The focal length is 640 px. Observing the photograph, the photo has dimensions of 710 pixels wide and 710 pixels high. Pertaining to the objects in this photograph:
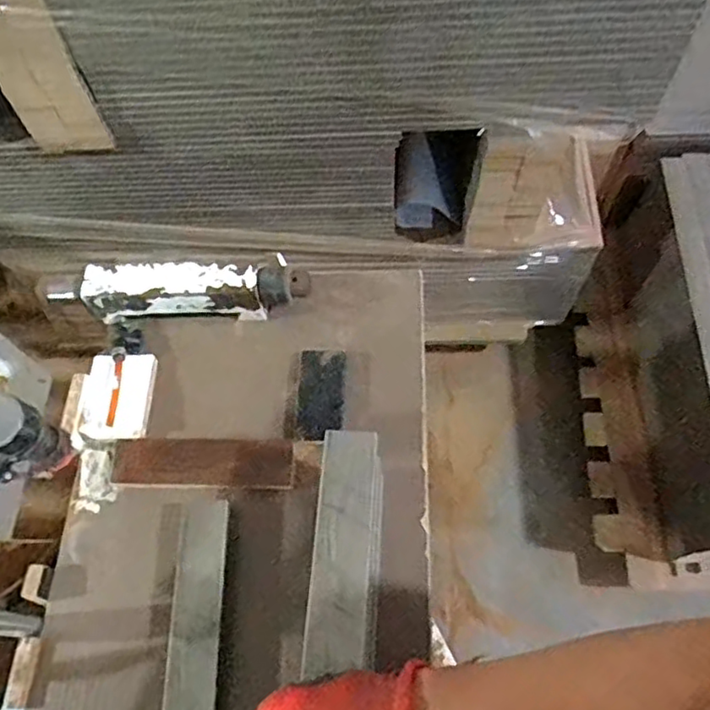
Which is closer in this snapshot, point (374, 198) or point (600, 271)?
point (374, 198)

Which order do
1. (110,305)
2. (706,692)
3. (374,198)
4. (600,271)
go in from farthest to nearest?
(600,271) > (374,198) > (110,305) > (706,692)

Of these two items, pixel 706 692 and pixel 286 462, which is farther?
pixel 286 462

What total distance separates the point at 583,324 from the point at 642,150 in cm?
41.8

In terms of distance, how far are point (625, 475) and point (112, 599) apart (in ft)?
3.580

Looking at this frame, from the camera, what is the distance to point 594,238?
130.1 centimetres

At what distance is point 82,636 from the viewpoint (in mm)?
615

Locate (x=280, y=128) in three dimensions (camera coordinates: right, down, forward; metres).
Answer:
(-0.134, -0.405, 1.140)

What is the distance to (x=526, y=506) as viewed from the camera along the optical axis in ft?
4.885

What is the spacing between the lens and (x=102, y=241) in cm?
129.3

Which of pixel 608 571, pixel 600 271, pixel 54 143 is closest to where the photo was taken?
pixel 54 143

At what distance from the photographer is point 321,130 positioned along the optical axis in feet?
3.710

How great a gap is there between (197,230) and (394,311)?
0.654m

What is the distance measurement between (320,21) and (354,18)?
55 millimetres

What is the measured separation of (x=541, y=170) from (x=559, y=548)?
2.701 feet

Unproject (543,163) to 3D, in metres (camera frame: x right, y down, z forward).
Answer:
(0.307, -0.312, 1.037)

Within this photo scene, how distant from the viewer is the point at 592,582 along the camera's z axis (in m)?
1.349

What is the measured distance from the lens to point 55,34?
2.846 ft

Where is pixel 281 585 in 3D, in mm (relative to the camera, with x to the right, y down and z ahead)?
(-69, 219, 604)

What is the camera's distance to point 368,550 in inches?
20.17

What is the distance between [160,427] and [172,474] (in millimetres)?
65

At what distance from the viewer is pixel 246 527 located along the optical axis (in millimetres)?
627

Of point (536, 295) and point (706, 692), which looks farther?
point (536, 295)
